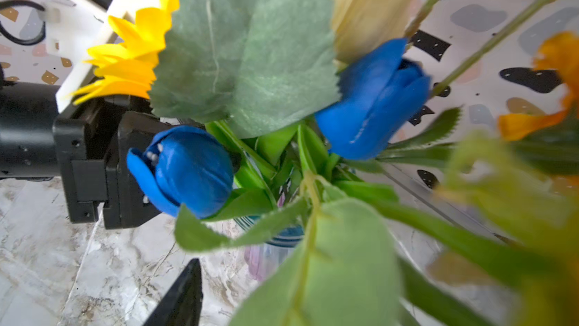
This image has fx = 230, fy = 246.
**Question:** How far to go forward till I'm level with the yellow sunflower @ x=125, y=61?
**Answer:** Roughly 2.4 cm.

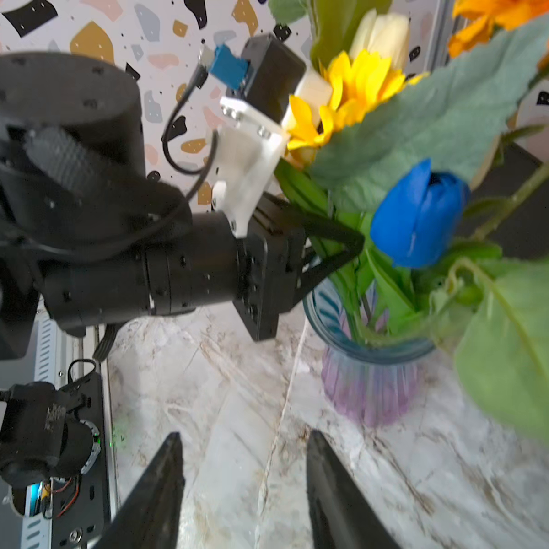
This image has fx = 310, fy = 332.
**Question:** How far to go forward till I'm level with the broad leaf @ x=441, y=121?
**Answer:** Roughly 9.0 cm.

